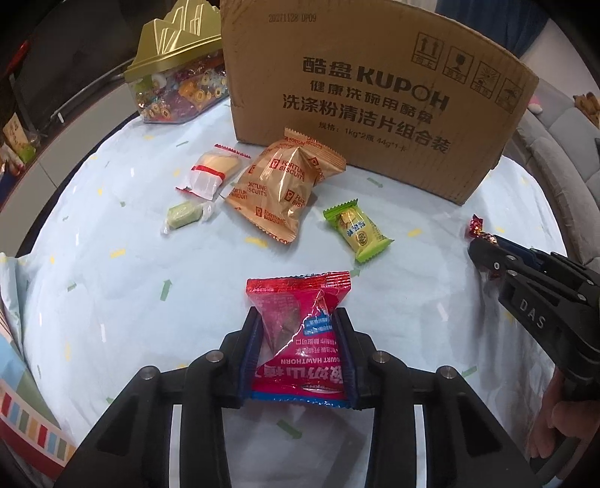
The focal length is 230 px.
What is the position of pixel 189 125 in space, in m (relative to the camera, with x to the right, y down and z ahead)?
(-0.136, -0.163, 0.234)

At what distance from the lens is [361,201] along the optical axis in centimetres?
17.2

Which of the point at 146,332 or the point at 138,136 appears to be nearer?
the point at 146,332

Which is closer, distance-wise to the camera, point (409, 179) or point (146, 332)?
point (146, 332)

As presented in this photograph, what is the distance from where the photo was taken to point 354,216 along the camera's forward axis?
146 millimetres

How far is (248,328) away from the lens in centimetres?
9.5

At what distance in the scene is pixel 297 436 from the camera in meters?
0.10

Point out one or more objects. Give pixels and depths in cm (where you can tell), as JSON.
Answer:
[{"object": "ridged gold lid", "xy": [172, 42]}, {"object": "corrugated cardboard box", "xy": [375, 94], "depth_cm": 12.5}, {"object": "flat green-and-yellow packet", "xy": [356, 233], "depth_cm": 14.3}, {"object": "glossy red hawthorn packet", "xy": [300, 338], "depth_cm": 8.8}, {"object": "round tabletop", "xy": [112, 300], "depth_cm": 12.6}]

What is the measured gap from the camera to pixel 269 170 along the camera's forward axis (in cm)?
13.9

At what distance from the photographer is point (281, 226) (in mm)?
144

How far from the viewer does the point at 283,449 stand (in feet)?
0.30

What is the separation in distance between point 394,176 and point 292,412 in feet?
0.64

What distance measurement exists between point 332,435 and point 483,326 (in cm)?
12.9

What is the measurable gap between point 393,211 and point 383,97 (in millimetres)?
88

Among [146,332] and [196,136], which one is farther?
[196,136]

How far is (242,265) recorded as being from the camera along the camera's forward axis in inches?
5.62

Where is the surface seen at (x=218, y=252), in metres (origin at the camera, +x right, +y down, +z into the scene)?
(-0.052, -0.002, 0.147)

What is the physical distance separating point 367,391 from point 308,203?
0.444ft
